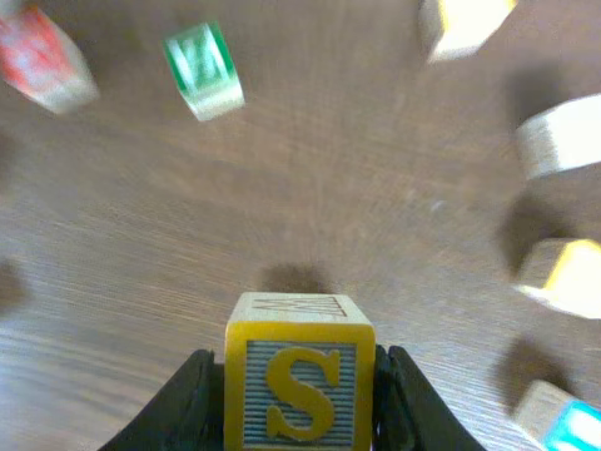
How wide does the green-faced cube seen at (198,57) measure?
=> About 1.1 in, judging by the image.
